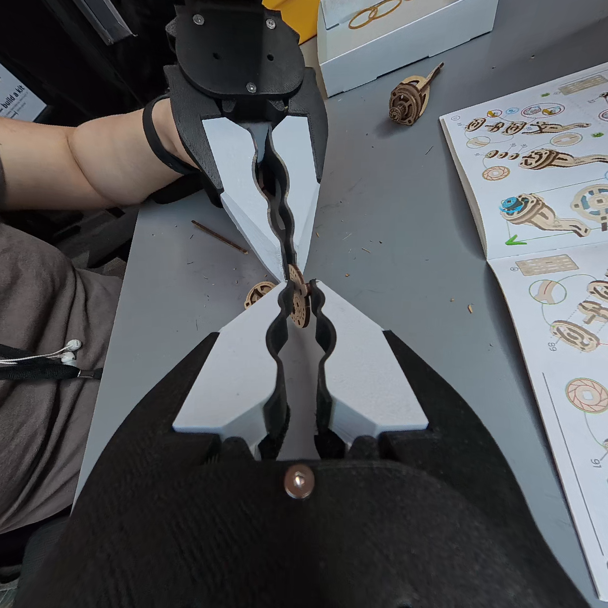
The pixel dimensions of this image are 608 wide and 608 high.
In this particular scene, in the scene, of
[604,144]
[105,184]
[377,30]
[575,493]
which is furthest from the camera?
[377,30]

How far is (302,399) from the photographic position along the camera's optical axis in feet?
0.546

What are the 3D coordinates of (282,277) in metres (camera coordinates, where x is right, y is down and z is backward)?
(-0.013, -0.016, -0.157)

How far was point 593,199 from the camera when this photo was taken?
0.466 feet

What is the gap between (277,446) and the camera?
0.158 metres

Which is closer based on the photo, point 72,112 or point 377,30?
point 377,30

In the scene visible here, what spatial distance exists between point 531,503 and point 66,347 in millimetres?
411

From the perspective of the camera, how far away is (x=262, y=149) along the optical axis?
179 mm

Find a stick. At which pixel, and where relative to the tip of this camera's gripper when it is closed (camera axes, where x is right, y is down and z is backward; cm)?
(220, 237), offset (-8.3, -5.4, -10.6)

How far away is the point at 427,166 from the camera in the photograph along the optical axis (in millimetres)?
210

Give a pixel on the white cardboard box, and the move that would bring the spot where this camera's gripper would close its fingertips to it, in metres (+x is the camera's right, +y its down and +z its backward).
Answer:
[404, 46], offset (0.105, -0.250, -0.107)

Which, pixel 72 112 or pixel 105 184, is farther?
pixel 72 112

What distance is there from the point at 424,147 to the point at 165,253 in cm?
28.1

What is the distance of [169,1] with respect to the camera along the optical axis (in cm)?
69.8

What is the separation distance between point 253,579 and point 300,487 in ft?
0.054

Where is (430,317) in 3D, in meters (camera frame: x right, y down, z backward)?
(0.079, 0.008, -0.159)

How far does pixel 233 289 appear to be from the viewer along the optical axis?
22.9 centimetres

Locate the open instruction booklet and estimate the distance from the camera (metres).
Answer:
(539,230), 0.149 metres

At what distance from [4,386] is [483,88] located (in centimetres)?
51.9

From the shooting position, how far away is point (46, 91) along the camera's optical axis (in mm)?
595
